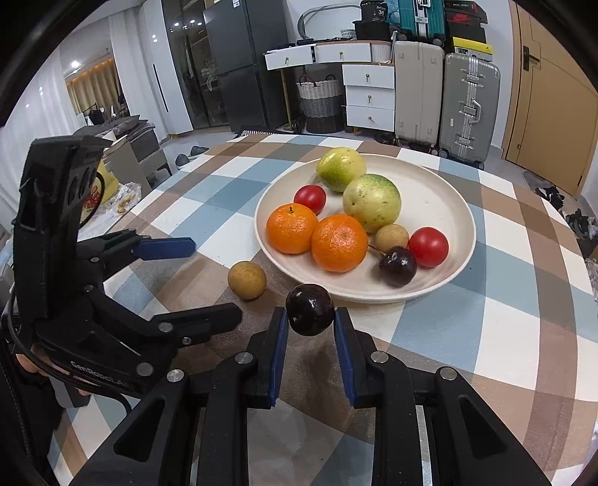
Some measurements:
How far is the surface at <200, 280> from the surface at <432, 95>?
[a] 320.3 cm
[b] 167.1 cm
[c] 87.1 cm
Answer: b
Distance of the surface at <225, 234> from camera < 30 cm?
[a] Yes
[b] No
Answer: a
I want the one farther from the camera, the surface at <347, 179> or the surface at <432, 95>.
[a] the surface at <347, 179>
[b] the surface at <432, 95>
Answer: b
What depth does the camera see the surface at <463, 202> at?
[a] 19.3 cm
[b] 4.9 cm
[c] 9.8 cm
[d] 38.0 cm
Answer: a
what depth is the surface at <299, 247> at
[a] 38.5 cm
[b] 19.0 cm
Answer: b
